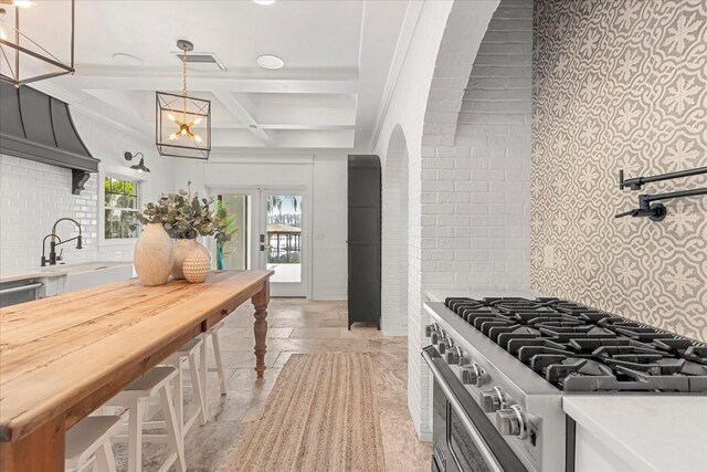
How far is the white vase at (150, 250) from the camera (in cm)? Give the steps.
Opposite edges: (153, 223), (152, 286)
Real size ≈ 36.3 cm
Size in the image = √((153 − 152)² + (286 − 223)²) = 63 px
Focal length ≈ 390 px
Distance = focal length × real size ÷ size in the image = 390 × 36.3 ÷ 63 = 224.7 cm
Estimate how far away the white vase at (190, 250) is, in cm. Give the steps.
Opposite edges: (183, 238), (183, 279)
Real size ≈ 25.8 cm
Size in the image = 279 − 238 = 41 px
Distance = focal length × real size ÷ size in the image = 390 × 25.8 ÷ 41 = 245.4 cm
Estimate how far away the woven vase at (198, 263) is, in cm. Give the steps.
Opposite edges: (196, 248), (196, 283)
Real size ≈ 21.5 cm
Size in the image = 283 − 248 = 35 px
Distance = focal length × real size ÷ size in the image = 390 × 21.5 ÷ 35 = 239.6 cm
